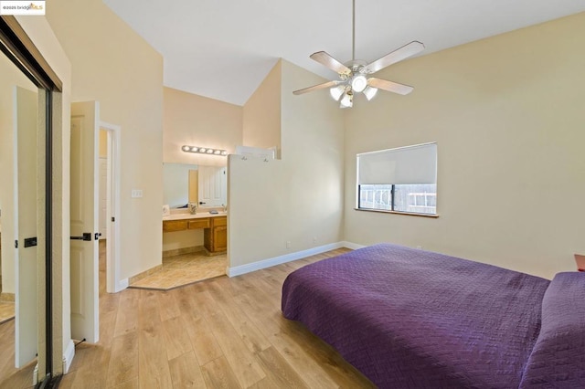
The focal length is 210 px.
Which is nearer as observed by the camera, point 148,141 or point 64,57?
point 64,57

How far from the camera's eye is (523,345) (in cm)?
107

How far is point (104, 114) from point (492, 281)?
4261mm

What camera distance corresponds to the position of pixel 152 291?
2.72m

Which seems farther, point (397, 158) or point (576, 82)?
point (397, 158)

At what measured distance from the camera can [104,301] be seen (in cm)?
247

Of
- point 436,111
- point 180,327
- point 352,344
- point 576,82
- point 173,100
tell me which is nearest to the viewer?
point 352,344

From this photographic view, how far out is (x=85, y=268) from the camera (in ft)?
5.71

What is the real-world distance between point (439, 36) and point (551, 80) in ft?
4.62

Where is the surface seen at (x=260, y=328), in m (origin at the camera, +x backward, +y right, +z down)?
(-2.04, -0.31, 1.28)

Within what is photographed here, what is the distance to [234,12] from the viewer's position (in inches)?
102

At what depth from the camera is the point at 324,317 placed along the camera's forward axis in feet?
5.46

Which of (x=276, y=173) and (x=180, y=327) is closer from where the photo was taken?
(x=180, y=327)

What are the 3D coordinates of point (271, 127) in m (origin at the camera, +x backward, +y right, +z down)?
(-3.94, -0.38, -1.23)

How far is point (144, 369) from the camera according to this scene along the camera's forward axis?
1.56m

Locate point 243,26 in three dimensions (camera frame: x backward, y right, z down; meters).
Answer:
(-2.84, -0.65, -2.22)

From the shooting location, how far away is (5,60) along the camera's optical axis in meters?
1.07

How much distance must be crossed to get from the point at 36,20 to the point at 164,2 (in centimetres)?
187

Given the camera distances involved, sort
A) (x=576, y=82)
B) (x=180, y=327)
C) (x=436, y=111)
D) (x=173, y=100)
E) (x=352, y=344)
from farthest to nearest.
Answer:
1. (x=173, y=100)
2. (x=436, y=111)
3. (x=576, y=82)
4. (x=180, y=327)
5. (x=352, y=344)

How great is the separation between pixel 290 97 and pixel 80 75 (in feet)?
8.88

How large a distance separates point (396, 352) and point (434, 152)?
3.24m

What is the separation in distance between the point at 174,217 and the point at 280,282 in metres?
2.32

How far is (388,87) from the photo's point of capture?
2.12 metres
